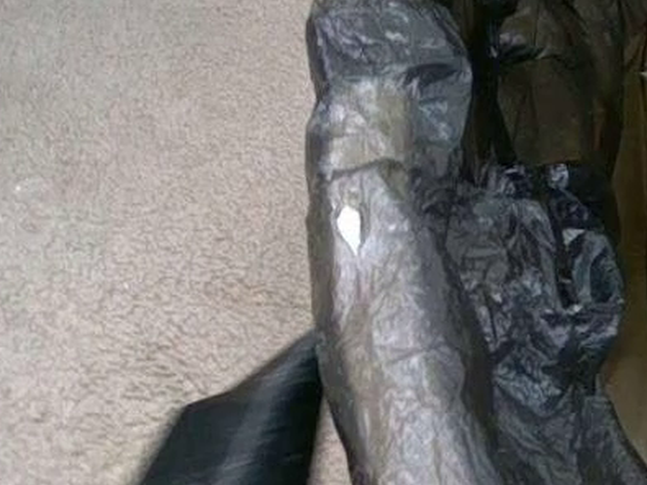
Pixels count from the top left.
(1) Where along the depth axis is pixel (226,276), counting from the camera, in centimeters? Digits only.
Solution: 39.2
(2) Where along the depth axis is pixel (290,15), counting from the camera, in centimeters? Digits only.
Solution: 49.2
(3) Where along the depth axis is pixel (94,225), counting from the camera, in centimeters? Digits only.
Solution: 40.9
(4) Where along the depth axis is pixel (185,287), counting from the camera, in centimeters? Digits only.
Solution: 38.9
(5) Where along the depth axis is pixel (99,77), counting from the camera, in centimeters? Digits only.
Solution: 46.4
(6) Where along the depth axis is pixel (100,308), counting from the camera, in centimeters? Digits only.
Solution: 38.3
